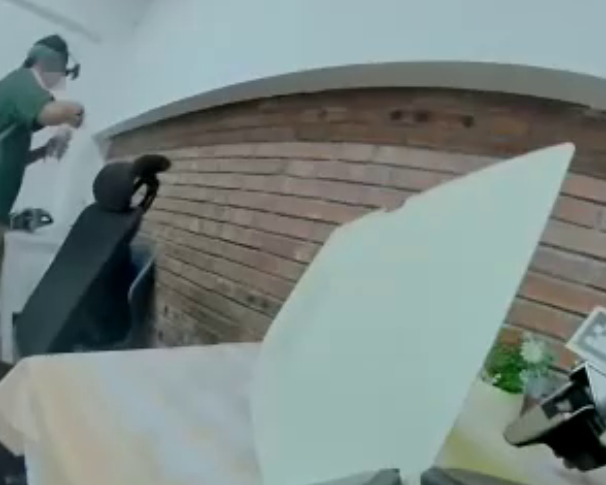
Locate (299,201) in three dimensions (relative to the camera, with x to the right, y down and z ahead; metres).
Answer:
(-0.010, -0.119, 0.942)

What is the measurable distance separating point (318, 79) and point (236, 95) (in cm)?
39.4

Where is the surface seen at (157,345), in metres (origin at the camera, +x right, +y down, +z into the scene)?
(-0.636, 0.405, 1.303)

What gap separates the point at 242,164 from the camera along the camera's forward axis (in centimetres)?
115.7

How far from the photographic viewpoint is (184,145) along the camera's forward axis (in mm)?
1473

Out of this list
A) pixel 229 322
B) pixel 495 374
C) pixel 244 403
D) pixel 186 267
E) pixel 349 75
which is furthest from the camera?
pixel 186 267

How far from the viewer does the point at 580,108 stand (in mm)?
520

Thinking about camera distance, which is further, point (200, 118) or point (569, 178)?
point (200, 118)

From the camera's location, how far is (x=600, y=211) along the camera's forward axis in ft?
1.483

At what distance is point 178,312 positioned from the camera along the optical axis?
1230 millimetres

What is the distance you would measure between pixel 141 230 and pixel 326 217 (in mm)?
1115

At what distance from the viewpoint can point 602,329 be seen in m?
0.214

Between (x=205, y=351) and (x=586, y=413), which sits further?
(x=205, y=351)

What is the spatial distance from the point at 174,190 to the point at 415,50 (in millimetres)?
1126

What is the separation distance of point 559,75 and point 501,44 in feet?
0.444

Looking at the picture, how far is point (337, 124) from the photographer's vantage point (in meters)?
0.927

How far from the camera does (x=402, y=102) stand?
80.8 centimetres

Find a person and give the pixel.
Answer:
(7,172)
